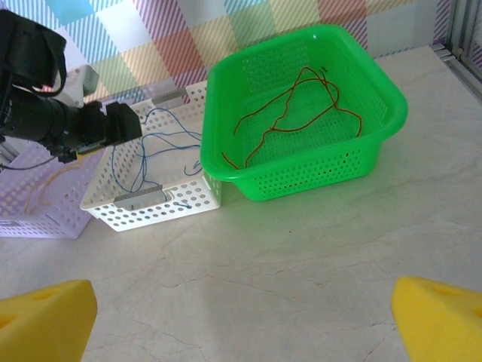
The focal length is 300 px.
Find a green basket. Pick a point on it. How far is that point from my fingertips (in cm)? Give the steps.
Where the fingertips would meet: pixel (242, 293), depth ≈ 9.3 cm
Green basket: pixel (321, 154), depth ≈ 34.1 cm
Ahead = object depth - fingertip depth = 34.1 - 9.3 = 24.8 cm
Right of the fingertips ≈ 9.6 cm
Down from the fingertips ≈ -6.6 cm
Total distance = √(ahead² + right² + down²) = √(24.8² + 9.6² + (-6.6)²) = 27.4 cm
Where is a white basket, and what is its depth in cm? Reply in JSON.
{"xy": [143, 207], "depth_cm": 44.8}
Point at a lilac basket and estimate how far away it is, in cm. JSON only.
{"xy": [54, 215], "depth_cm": 48.1}
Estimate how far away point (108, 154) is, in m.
0.539
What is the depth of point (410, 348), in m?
0.085
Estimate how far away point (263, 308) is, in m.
0.334
